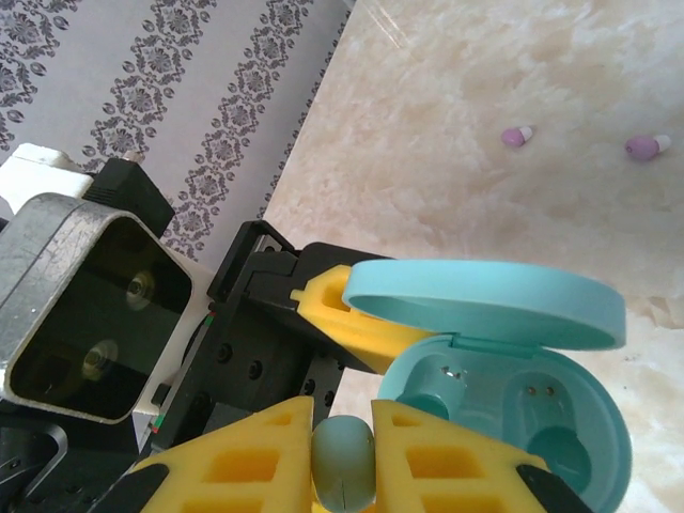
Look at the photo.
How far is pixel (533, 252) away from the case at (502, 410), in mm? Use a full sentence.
A string stretched from pixel (533, 252) to the case at (502, 410) would measure 290 mm.

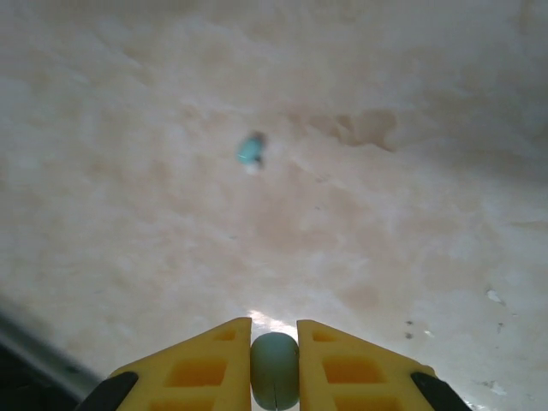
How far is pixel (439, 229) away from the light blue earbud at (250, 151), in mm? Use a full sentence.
A string stretched from pixel (439, 229) to the light blue earbud at (250, 151) would measure 138 mm.

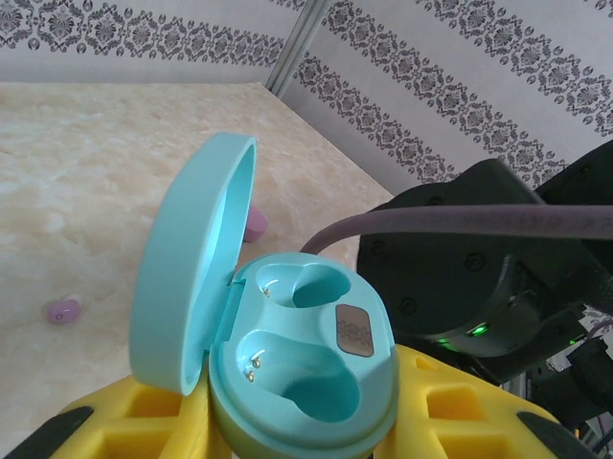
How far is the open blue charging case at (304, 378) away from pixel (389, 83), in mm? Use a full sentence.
A string stretched from the open blue charging case at (304, 378) to pixel (389, 83) would measure 826 mm.

